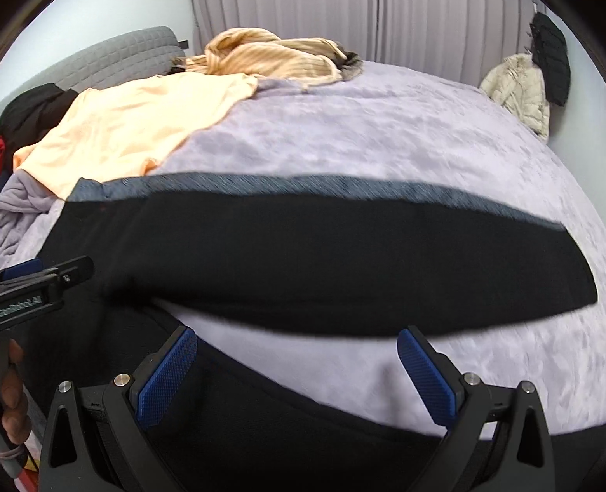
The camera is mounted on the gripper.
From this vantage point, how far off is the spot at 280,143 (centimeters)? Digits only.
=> 26.8
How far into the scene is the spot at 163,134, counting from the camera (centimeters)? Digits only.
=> 37.0
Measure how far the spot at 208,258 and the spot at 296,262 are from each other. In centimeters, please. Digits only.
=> 6.0
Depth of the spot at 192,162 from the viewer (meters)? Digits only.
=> 0.263
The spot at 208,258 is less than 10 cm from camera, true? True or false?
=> False
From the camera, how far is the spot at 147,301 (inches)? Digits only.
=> 5.6
